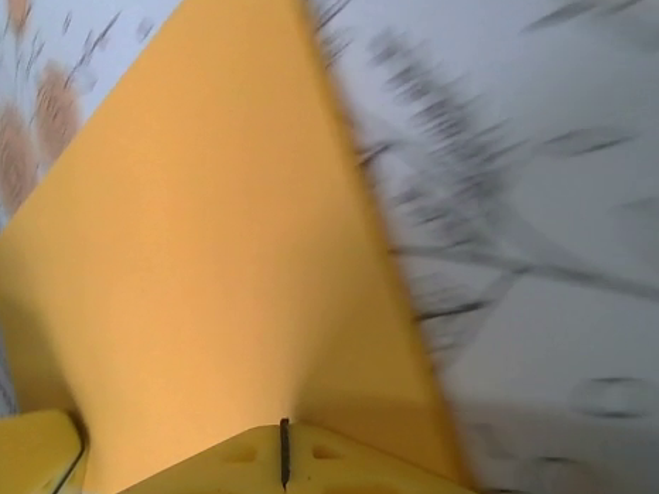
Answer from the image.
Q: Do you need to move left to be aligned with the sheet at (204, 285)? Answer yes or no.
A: Yes
